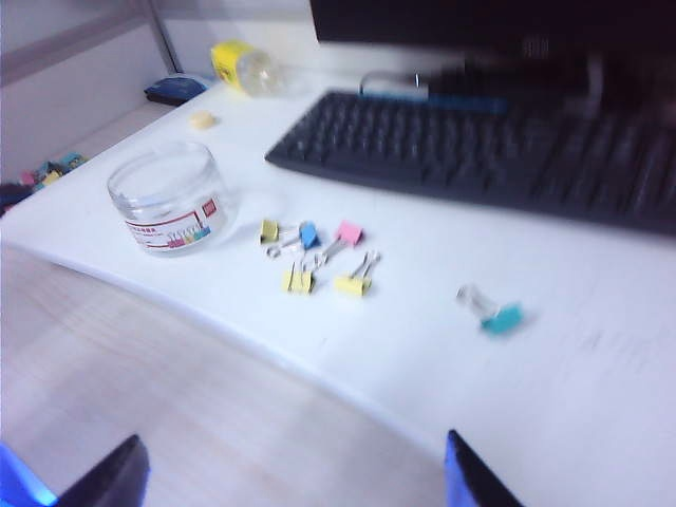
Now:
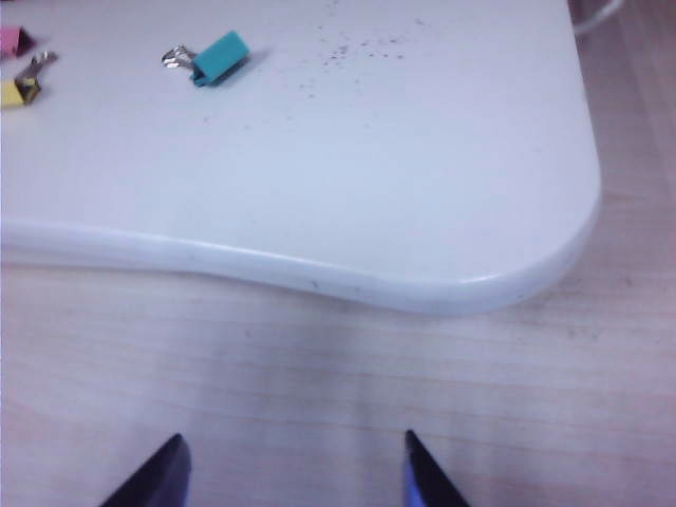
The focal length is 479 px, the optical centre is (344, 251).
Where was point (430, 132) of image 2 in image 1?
[655, 451]
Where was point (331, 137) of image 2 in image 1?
[578, 423]
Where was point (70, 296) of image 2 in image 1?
[355, 433]
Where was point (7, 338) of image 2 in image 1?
[313, 448]
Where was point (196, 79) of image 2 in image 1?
[483, 327]
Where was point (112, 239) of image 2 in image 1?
[419, 441]
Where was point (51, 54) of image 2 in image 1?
[378, 255]
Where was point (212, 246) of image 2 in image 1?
hidden
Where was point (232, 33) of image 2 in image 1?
[517, 305]
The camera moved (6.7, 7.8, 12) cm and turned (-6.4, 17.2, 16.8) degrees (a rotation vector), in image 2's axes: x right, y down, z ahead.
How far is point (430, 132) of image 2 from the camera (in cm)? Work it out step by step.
Match in image 1: (655, 451)
Lens distortion: small
Without the rotation = (655, 451) rotated by (6.4, -17.2, -16.8) degrees = (504, 306)
Parallax in y = 306 − 132 = 174 px
Pixels from centre = 306 − 251 = 55 px
Depth = (focal length × move down − pixels from centre × move ahead) ÷ parallax = (479 × 7.8 − 55 × 12) ÷ 174 = (3736.2 − 660) ÷ 174 = 3076.2 ÷ 174 = 17.7 cm
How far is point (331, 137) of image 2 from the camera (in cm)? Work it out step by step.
Match in image 1: (578, 423)
Lens distortion: small
Without the rotation = (578, 423) rotated by (6.4, -17.2, -16.8) degrees = (443, 306)
Parallax in y = 306 − 137 = 169 px
Pixels from centre = 306 − 251 = 55 px
Depth = (focal length × move down − pixels from centre × move ahead) ÷ parallax = (479 × 7.8 − 55 × 12) ÷ 169 = (3736.2 − 660) ÷ 169 = 3076.2 ÷ 169 = 18.2 cm
